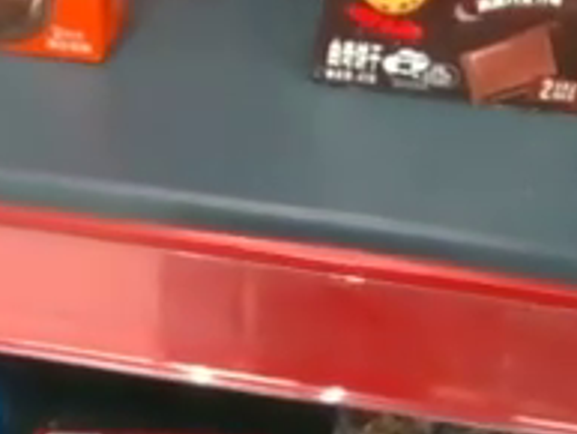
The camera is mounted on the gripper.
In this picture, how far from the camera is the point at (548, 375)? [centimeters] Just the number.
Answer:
25.7
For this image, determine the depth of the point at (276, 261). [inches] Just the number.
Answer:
9.9
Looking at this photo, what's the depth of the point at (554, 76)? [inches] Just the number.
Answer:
12.0
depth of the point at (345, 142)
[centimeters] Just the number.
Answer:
28.9
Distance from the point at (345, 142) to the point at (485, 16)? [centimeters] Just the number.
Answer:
5.5
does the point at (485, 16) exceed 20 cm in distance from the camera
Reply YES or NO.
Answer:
YES
